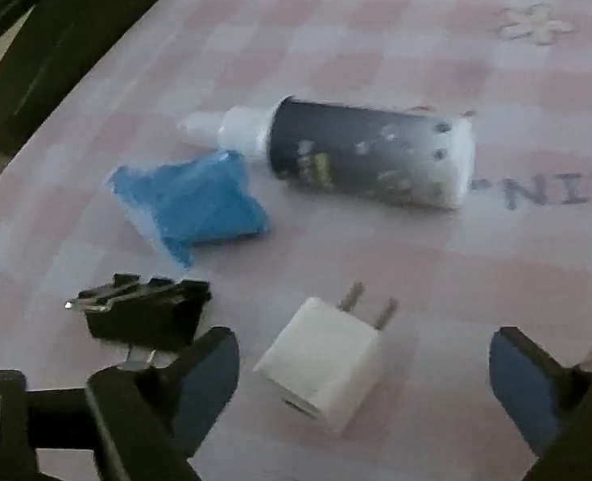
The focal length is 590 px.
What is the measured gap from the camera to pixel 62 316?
0.739ft

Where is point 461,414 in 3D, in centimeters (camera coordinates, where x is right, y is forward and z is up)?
(4.7, 16.6, -5.1)

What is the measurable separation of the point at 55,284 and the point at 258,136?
105mm

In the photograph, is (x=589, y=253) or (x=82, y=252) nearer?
(x=589, y=253)

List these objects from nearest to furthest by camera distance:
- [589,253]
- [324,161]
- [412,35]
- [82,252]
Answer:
[589,253] → [324,161] → [82,252] → [412,35]

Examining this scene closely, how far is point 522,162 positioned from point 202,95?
6.13 inches

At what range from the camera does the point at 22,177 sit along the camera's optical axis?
28.7cm

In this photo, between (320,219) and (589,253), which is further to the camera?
(320,219)

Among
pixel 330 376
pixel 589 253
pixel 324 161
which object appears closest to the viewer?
pixel 330 376

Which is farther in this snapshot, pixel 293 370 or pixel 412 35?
pixel 412 35

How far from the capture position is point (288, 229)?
0.22 meters

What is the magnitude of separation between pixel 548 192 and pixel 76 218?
0.20 meters

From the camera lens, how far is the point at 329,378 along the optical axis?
0.16 meters

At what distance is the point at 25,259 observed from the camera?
25.0 cm

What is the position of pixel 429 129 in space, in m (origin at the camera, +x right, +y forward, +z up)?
(0.044, 0.193, 0.037)

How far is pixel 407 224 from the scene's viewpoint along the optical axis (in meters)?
0.21

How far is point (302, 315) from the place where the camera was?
6.81 inches

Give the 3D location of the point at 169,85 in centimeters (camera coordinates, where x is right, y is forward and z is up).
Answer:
(-6.7, 30.1, 7.9)

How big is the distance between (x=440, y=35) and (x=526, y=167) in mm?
95

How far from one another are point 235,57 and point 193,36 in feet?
0.13

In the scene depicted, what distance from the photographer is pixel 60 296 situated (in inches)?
9.13

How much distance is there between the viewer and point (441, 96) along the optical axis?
0.25m

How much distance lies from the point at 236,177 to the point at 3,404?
145 mm
